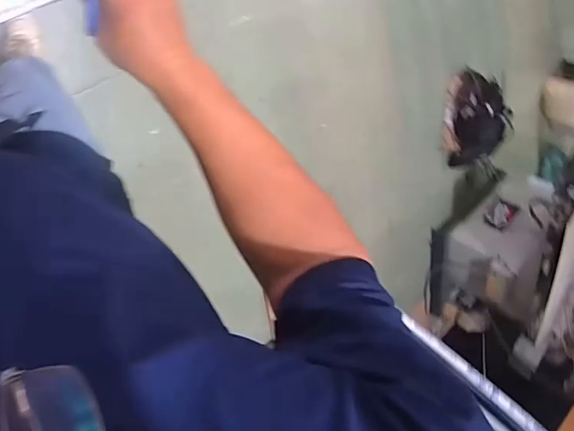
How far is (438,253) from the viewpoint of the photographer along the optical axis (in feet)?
9.393

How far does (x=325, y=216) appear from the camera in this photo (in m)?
0.415

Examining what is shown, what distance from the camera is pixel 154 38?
375 millimetres

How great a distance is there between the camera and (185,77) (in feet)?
1.291

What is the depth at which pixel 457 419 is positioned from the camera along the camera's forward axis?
0.740 ft

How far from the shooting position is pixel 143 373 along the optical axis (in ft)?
0.605

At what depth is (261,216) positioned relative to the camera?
0.410m

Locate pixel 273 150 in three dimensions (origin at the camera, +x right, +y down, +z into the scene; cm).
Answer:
(-1.2, -5.7, 41.6)

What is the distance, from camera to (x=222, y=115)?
1.331 feet

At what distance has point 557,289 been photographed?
2.063 m

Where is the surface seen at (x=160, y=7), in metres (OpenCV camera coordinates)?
(-0.103, -0.186, 0.378)
